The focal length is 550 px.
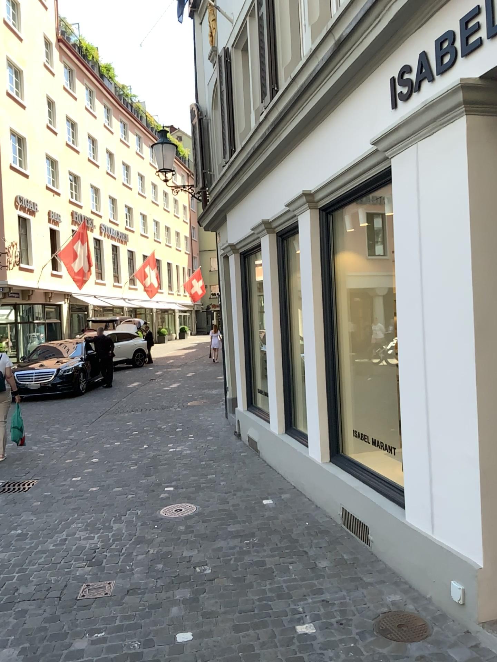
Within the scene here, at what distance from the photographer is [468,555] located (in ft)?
8.97

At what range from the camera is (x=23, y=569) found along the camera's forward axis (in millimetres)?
3912

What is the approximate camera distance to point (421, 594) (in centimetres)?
314

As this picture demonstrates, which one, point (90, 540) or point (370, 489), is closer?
point (370, 489)

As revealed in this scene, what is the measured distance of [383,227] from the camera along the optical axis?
15.6 ft

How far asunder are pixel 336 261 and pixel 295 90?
142cm

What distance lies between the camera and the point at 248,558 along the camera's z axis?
12.4 ft

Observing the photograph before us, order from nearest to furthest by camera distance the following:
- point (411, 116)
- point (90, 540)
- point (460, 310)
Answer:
point (460, 310) → point (411, 116) → point (90, 540)

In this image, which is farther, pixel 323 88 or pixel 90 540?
pixel 90 540

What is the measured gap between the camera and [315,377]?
191 inches

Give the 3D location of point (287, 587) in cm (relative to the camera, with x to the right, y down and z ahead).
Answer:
(23, 156, 334)

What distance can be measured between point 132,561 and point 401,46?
3713mm

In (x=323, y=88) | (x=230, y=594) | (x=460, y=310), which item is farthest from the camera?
(x=323, y=88)

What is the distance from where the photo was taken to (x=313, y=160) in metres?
4.51

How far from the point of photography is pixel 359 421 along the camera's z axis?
487cm

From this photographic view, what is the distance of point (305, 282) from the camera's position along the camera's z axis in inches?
191

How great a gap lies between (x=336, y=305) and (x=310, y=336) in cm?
35

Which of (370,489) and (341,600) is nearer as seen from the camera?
(341,600)

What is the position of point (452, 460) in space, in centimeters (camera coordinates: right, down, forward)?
(105, 68, 285)

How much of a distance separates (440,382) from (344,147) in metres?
1.87

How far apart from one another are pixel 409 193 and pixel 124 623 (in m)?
2.87

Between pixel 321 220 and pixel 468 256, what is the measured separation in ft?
7.28

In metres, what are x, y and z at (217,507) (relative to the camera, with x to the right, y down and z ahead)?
(-0.28, 1.57, 4.89)
